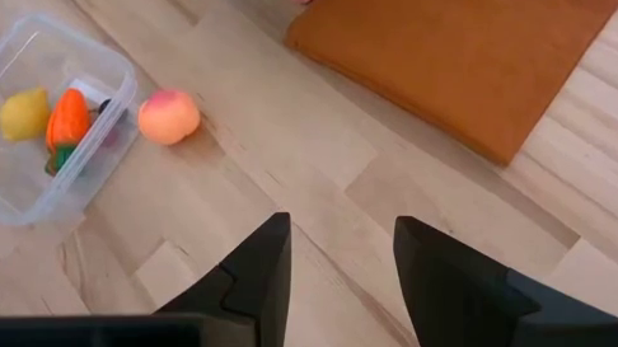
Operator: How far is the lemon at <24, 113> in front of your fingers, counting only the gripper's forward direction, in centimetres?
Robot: 30.0 centimetres
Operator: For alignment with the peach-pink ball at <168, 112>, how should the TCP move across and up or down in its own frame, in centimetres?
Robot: 12.5 centimetres left; 3.0 centimetres down
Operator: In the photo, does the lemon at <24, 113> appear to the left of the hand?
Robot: yep
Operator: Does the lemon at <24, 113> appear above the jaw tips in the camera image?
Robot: yep
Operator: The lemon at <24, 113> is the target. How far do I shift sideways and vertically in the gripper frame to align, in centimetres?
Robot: 28.3 centimetres left; 4.1 centimetres down
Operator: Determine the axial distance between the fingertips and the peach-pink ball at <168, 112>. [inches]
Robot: 10.1 inches
